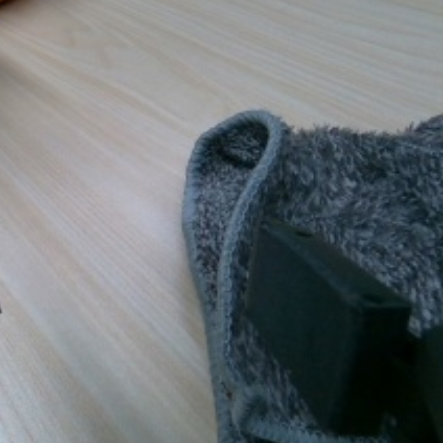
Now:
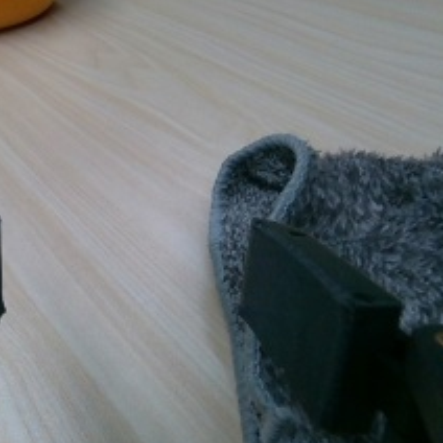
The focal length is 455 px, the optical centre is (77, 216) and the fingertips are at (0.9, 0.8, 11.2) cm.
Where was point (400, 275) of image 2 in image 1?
[372, 250]
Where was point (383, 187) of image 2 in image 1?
[356, 162]
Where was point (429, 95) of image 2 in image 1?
[402, 70]
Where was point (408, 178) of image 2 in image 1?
[381, 153]
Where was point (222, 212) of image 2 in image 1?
[196, 191]
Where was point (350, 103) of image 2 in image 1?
[323, 79]
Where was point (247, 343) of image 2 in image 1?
[220, 323]
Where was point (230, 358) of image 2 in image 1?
[204, 338]
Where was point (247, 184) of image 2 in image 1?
[221, 163]
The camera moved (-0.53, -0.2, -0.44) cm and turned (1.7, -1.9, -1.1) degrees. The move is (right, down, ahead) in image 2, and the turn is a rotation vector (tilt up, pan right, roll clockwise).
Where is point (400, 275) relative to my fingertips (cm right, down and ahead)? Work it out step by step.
In image 1: (372, 250)
Lens distortion: small
Corrected for the turn = (372, 250) rotated by (-1.7, 1.9, 1.1) degrees = (394, 270)
Shift in x = 394 - 400 = -6 px, too small to triangulate
Depth ≈ 14.6 cm
Right of the camera = (x - centre x) × depth / focal length = (400 - 77) × 14.6 / 455 = 10.4 cm
Down from the camera = (y - centre y) × depth / focal length = (275 - 216) × 14.6 / 455 = 1.9 cm
Offset = (right, down, depth) - fingertips = (10.4, 1.9, 14.6) - (0.9, 0.8, 11.2) = (9.5, 1.1, 3.4) cm
Between the fingers? no
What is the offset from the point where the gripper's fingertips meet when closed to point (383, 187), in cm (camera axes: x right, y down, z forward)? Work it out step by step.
In image 1: (356, 162)
Lens distortion: small
Corrected for the turn = (356, 162) rotated by (-1.7, 1.9, 1.1) degrees = (377, 180)
Shift in y = 180 - 187 = -7 px, too small to triangulate
Depth ≈ 16.5 cm
Right of the camera = (x - centre x) × depth / focal length = (383 - 77) × 16.5 / 455 = 11.1 cm
Down from the camera = (y - centre y) × depth / focal length = (187 - 216) × 16.5 / 455 = -1.1 cm
Offset = (right, down, depth) - fingertips = (11.1, -1.1, 16.5) - (0.9, 0.8, 11.2) = (10.2, -1.9, 5.3) cm
Between the fingers? no
